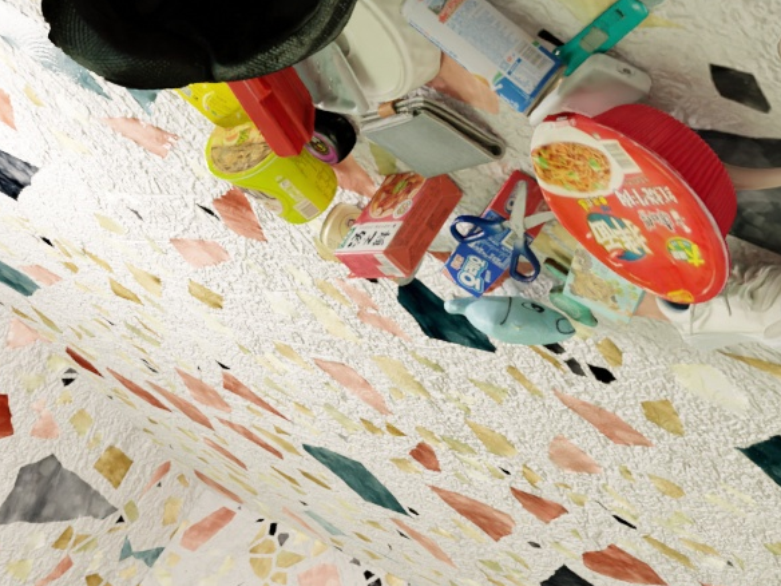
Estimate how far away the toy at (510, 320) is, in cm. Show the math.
Opposite edges: (447, 310), (574, 324)
Physical span ≈ 14.2 cm
Span in pixels = √((574 − 447)² + (324 − 310)²) = 128 px
Focal length ≈ 1230 px
Distance = focal length × physical span ÷ span in pixels = 1230 × 14.2 ÷ 128 = 136.5 cm
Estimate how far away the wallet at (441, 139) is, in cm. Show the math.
Opposite edges: (361, 122), (504, 151)
Physical span ≈ 14.1 cm
Span in pixels = √((504 − 361)² + (151 − 122)²) = 146 px
Distance = focal length × physical span ÷ span in pixels = 1230 × 14.1 ÷ 146 = 118.8 cm
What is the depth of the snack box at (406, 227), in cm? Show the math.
Opposite edges: (436, 176), (367, 278)
Physical span ≈ 13.1 cm
Span in pixels = √((436 − 367)² + (278 − 176)²) = 123 px
Distance = focal length × physical span ÷ span in pixels = 1230 × 13.1 ÷ 123 = 131.0 cm
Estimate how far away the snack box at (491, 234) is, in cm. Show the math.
Opposite edges: (456, 284), (551, 212)
Physical span ≈ 12.3 cm
Span in pixels = √((551 − 456)² + (284 − 212)²) = 119 px
Distance = focal length × physical span ÷ span in pixels = 1230 × 12.3 ÷ 119 = 127.1 cm
